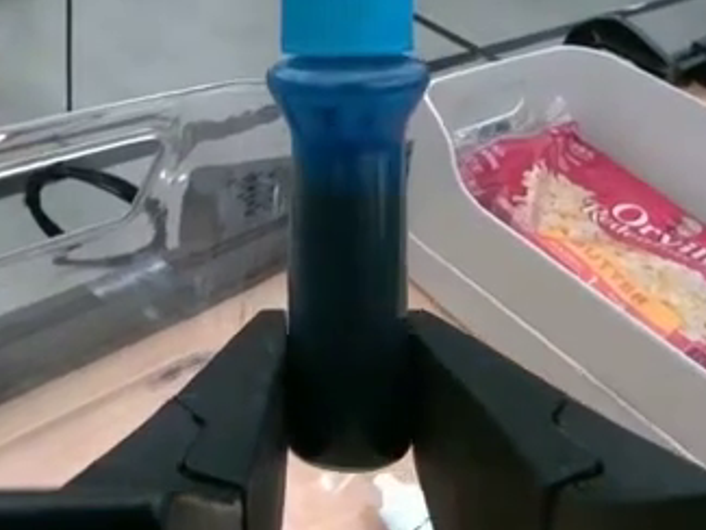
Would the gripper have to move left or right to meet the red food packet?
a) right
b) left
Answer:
a
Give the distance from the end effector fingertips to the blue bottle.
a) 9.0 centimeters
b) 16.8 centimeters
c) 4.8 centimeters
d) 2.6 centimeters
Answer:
d
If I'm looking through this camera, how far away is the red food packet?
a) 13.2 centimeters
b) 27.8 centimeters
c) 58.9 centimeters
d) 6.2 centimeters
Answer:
b
